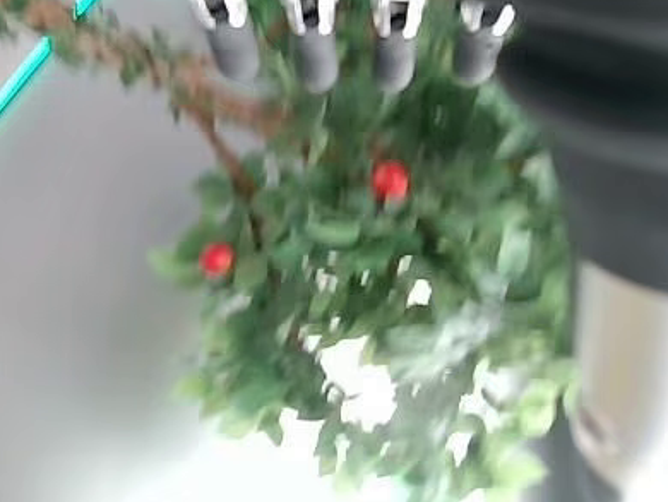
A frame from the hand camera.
farther one between the spot at [244, 266] and the spot at [622, 286]	spot at [244, 266]
lens-to-spot at [213, 124] distance (cm)	68.4
larger camera distance the spot at [456, 223] or the spot at [602, 314]	spot at [456, 223]
lens-to-spot at [271, 119] distance (cm)	64.7
the spot at [103, 26] observed depth (cm)	66.2
